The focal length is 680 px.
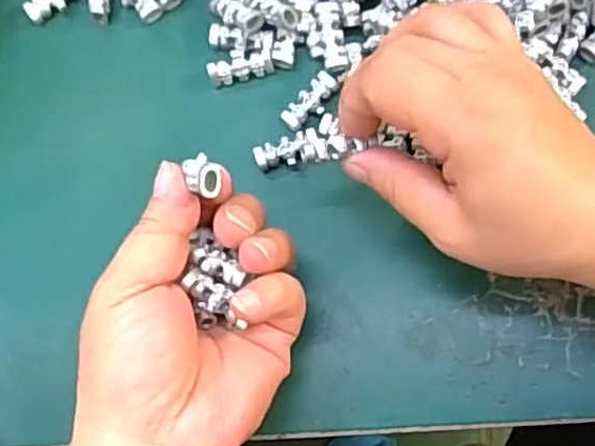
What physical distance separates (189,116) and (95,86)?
4.8cm

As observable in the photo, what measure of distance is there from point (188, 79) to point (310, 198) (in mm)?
83

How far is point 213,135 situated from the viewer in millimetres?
335

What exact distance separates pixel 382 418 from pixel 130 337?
0.117 meters

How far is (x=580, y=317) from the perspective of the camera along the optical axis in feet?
0.937

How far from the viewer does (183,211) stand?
257 mm

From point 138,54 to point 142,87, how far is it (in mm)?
17

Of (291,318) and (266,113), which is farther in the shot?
(266,113)

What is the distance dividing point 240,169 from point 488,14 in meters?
0.130

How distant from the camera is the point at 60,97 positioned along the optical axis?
351 millimetres

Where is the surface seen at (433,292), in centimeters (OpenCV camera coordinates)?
(6.2, 3.2, 30.0)

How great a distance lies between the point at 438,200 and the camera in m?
0.249

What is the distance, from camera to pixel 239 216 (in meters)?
0.260

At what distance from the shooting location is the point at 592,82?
0.315 meters

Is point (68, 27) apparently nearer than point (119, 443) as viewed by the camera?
No

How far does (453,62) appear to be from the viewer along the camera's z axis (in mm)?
236

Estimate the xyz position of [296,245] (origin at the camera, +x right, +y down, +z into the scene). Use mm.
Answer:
(1, 11, 318)

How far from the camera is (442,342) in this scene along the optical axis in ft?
0.961

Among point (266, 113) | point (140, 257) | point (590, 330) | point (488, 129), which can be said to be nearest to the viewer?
point (488, 129)

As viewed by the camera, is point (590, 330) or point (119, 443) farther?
point (590, 330)

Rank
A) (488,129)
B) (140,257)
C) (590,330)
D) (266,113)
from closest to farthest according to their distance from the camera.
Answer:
(488,129), (140,257), (590,330), (266,113)

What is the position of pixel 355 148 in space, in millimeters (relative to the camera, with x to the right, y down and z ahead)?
(24, -28, 270)

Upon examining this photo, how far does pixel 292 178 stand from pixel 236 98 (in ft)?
0.155
